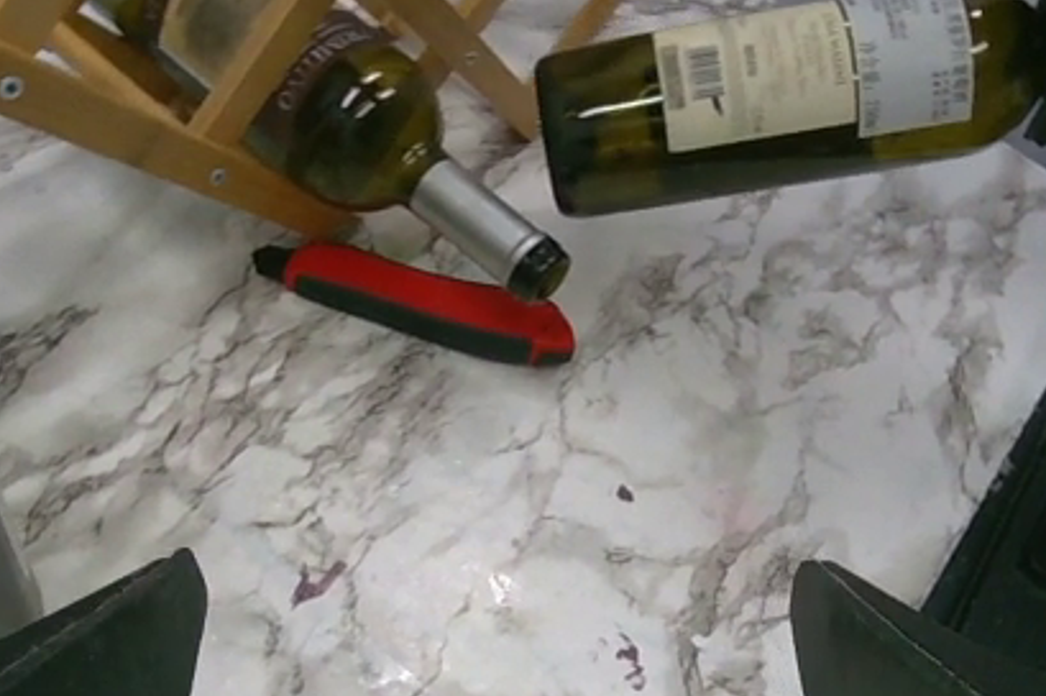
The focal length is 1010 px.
The vector from the light wooden wine rack seen at (103, 98) to the wine bottle seen at (898, 75) has a length of 30 centimetres.
At its longest, the wine bottle seen at (898, 75) measures roughly 21 centimetres.
The wine bottle seen at (898, 75) measures 7 centimetres across.
